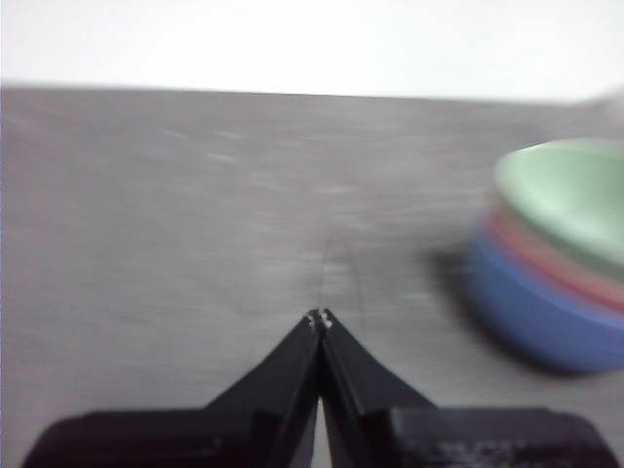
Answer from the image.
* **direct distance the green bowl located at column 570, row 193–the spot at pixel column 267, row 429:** 14 in
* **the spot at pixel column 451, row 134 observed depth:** 28 in
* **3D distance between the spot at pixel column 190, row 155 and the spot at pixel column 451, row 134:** 17 in
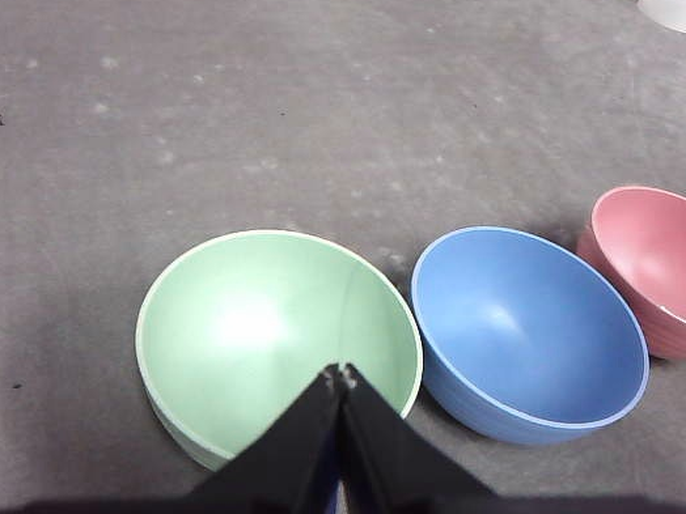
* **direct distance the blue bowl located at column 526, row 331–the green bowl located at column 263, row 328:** 7 in
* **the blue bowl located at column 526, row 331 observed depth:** 17 in
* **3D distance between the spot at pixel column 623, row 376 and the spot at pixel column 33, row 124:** 19 in
